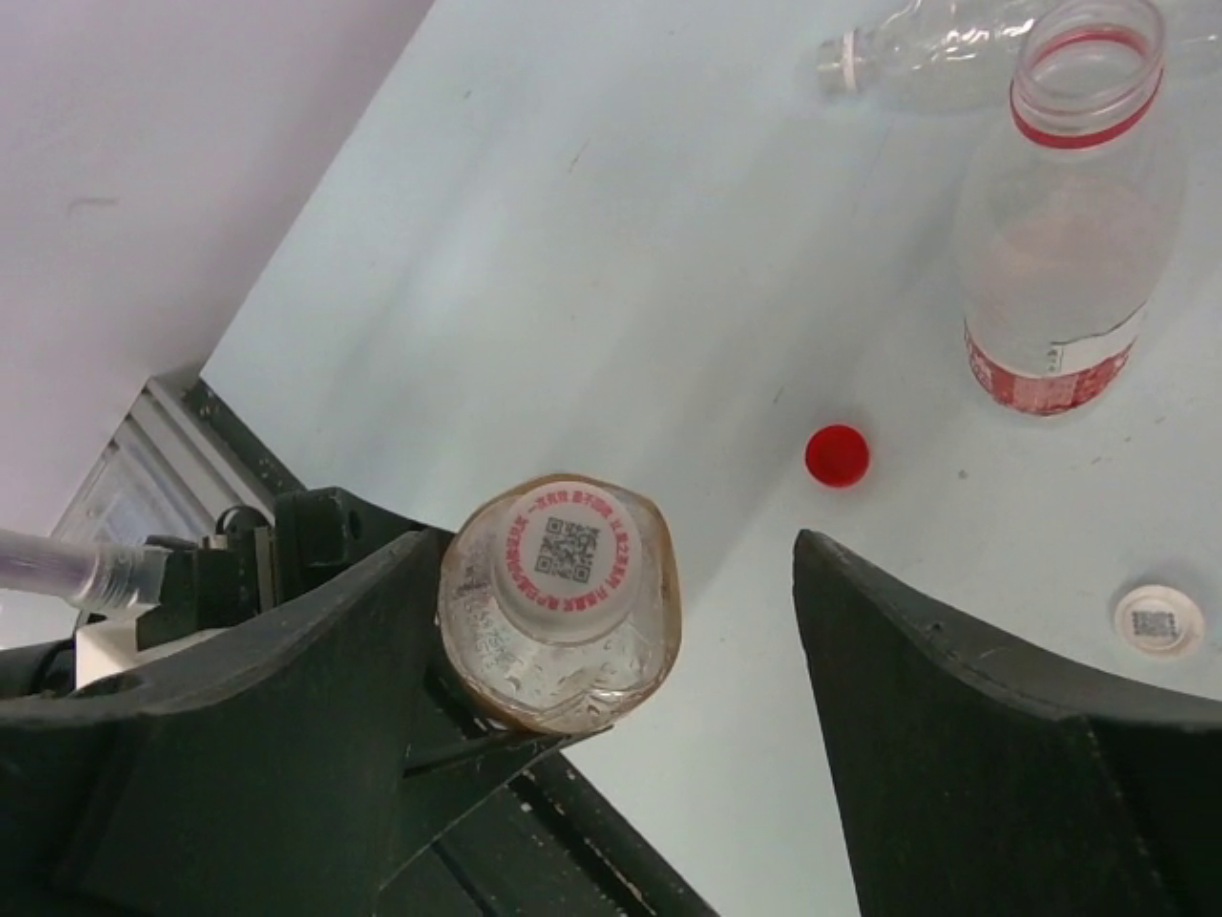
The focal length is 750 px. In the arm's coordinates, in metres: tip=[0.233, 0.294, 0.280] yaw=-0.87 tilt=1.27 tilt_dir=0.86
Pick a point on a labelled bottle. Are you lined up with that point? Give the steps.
Labelled bottle: pixel (1072, 199)
Where the gripper would land if it went straight down: (649, 563)
Error right in the image ~ 0.102 m
Error up in the image ~ 0.099 m
Image right, in the arm's axes = (cos(yaw), sin(yaw)) = (cos(-0.87), sin(-0.87)) = (0.645, -0.764)
Image up, in the arm's axes = (-sin(yaw), cos(yaw)) = (0.764, 0.645)
Move = error right * image right + error up * image up = 0.102 * (0.645, -0.764) + 0.099 * (0.764, 0.645) = (0.141, -0.014) m
New position = tip + move = (0.233, 0.294) + (0.141, -0.014) = (0.374, 0.280) m
Length of the move = sqrt(0.141**2 + (-0.014)**2) = 0.142 m
Lined up (within 0.02 m)? 0.142 >= 0.02, so no
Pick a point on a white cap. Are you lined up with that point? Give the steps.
White cap: pixel (1159, 621)
Where the gripper would land if it went straight down: (649, 563)
Error right in the image ~ 0.127 m
Error up in the image ~ 0.007 m, after correcting for the viewing angle (in raw pixels, the point is below the landing spot)
Image right, in the arm's axes = (cos(yaw), sin(yaw)) = (cos(-0.87), sin(-0.87)) = (0.645, -0.764)
Image up, in the arm's axes = (-sin(yaw), cos(yaw)) = (0.764, 0.645)
Move = error right * image right + error up * image up = 0.127 * (0.645, -0.764) + 0.007 * (0.764, 0.645) = (0.087, -0.093) m
New position = tip + move = (0.233, 0.294) + (0.087, -0.093) = (0.320, 0.201) m
Length of the move = sqrt(0.087**2 + (-0.093)**2) = 0.127 m
Lined up (within 0.02 m)? 0.127 >= 0.02, so no
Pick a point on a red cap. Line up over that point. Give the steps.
Red cap: pixel (837, 449)
Where the gripper would land if it went straight down: (649, 563)
Error right in the image ~ 0.003 m
Error up in the image ~ 0.103 m
Image right, in the arm's axes = (cos(yaw), sin(yaw)) = (cos(-0.87), sin(-0.87)) = (0.645, -0.764)
Image up, in the arm's axes = (-sin(yaw), cos(yaw)) = (0.764, 0.645)
Move = error right * image right + error up * image up = 0.003 * (0.645, -0.764) + 0.103 * (0.764, 0.645) = (0.081, 0.064) m
New position = tip + move = (0.233, 0.294) + (0.081, 0.064) = (0.314, 0.358) m
Length of the move = sqrt(0.081**2 + 0.064**2) = 0.103 m
Lined up to begin with (within 0.02 m)? 0.103 >= 0.02, so no
